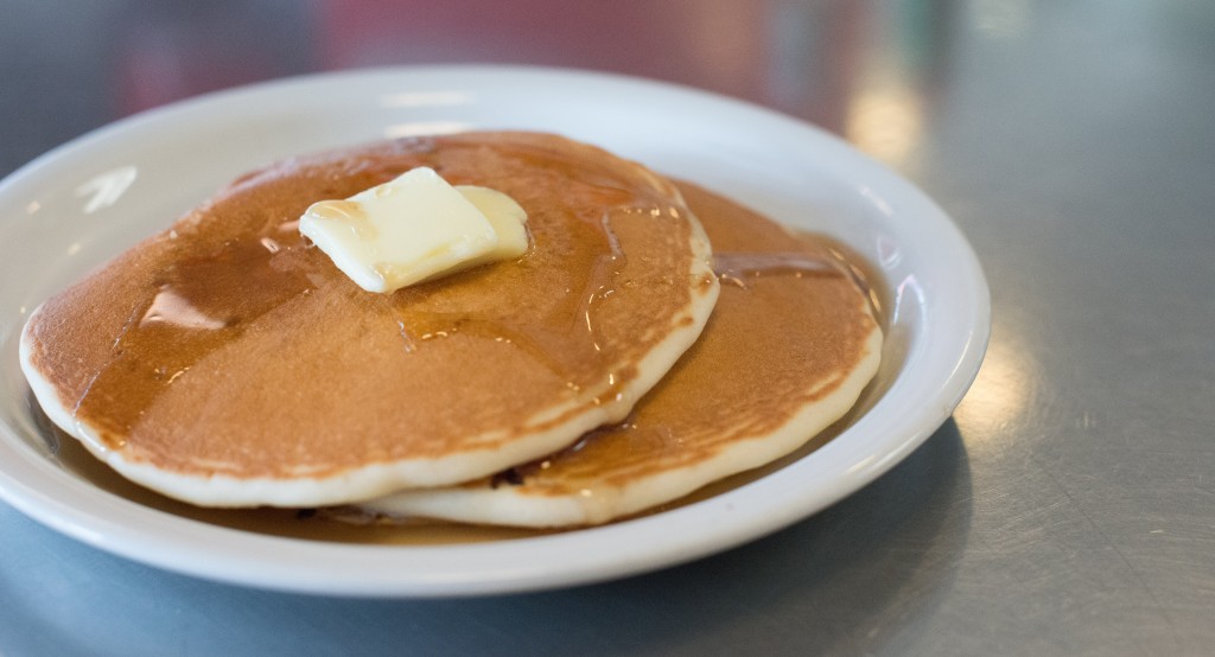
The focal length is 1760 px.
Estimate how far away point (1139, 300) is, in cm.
43.1
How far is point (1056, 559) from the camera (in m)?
0.334
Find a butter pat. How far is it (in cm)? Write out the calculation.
Pixel: (415, 230)
Opposite edges: (304, 235), (525, 222)
Size in pixels = √((525 − 304)² + (235 − 222)²) = 221 px
Real size ≈ 4.5 cm
Distance = focal length × real size ÷ size in pixels = 1760 × 4.5 ÷ 221 = 35.8 cm
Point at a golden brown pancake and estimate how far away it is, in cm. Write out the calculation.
Pixel: (357, 361)
Opposite edges: (37, 395), (707, 268)
Size in pixels = √((707 − 37)² + (395 − 268)²) = 682 px
Real size ≈ 13.4 cm
Distance = focal length × real size ÷ size in pixels = 1760 × 13.4 ÷ 682 = 34.6 cm
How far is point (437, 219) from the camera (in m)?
0.356
